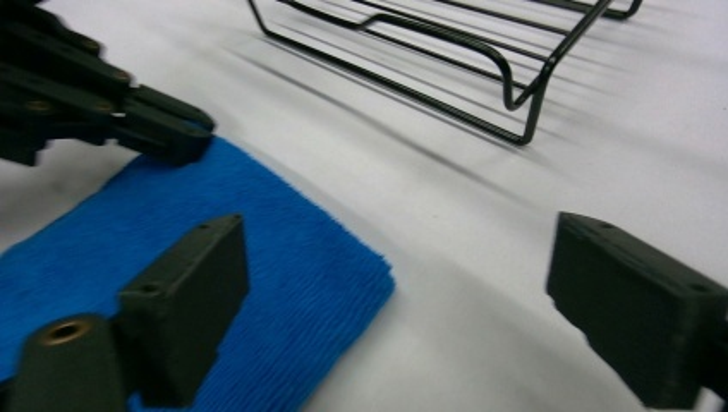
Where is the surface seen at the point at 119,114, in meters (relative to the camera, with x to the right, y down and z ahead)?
(-0.119, -0.045, 0.181)

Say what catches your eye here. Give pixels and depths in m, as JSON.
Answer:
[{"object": "blue cloth", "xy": [258, 258], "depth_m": 0.149}]

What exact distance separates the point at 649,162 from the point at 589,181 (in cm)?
2.6

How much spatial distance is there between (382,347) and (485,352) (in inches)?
1.38

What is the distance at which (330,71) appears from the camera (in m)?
0.227

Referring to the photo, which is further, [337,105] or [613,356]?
[337,105]

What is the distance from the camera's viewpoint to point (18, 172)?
0.233 meters

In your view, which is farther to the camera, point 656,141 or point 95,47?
point 95,47

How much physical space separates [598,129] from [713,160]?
0.042 m

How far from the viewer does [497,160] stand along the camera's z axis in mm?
167

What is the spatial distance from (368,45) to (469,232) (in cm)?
14.4

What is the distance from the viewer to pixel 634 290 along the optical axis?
0.219 ft

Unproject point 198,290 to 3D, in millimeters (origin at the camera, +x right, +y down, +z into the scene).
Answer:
(-32, 16, 71)

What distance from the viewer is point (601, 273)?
0.246 feet

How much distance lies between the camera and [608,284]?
0.073 meters

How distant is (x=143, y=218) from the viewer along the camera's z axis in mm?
170

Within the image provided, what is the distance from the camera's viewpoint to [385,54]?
0.225m
